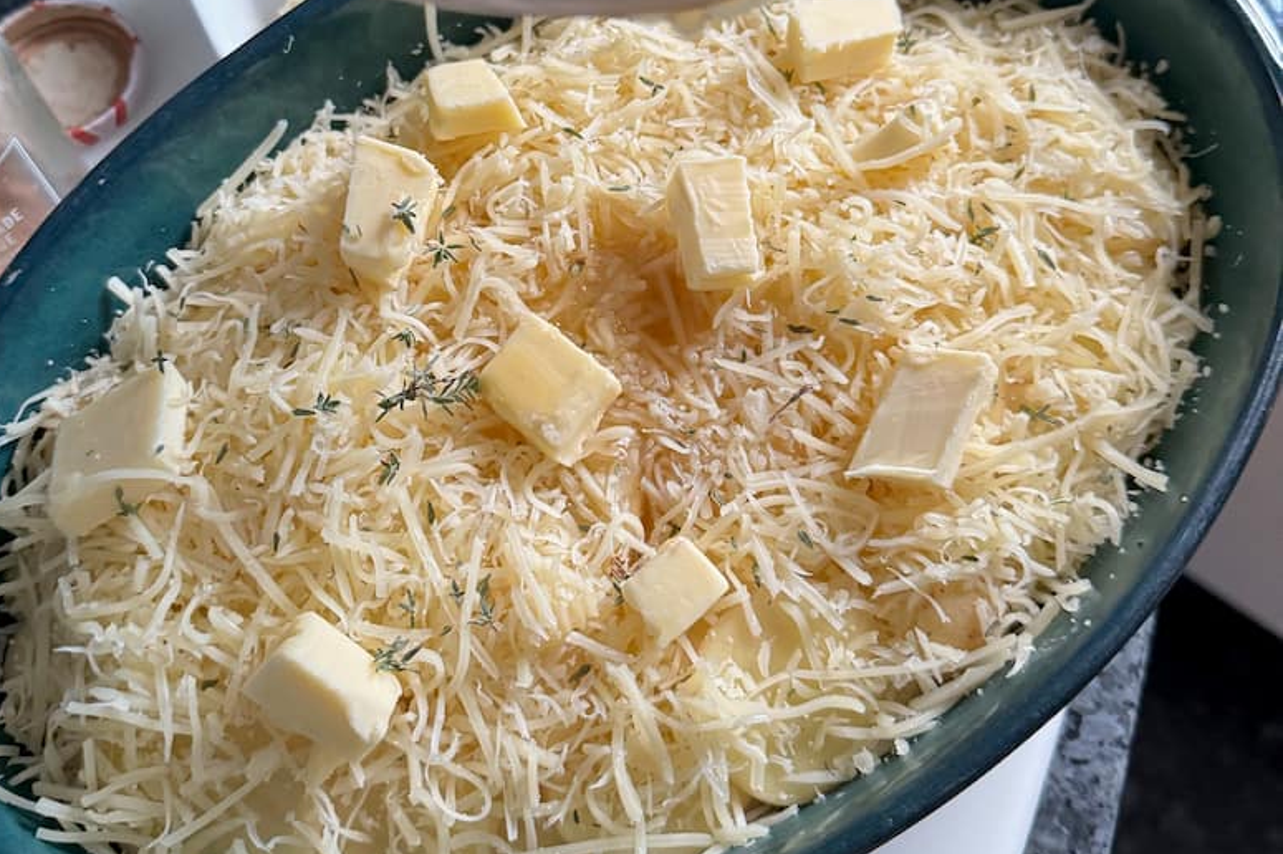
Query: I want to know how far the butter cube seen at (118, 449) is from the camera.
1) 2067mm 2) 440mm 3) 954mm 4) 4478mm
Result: 2
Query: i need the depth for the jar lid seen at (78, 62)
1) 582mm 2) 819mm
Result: 1
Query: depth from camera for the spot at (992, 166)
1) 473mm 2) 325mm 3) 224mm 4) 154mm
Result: 1
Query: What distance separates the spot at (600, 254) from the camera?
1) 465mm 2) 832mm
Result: 1
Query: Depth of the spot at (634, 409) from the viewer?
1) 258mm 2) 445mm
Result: 2
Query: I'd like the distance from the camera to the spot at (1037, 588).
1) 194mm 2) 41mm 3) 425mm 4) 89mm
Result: 3
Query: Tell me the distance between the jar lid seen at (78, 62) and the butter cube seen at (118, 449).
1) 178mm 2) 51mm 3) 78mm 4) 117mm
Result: 1
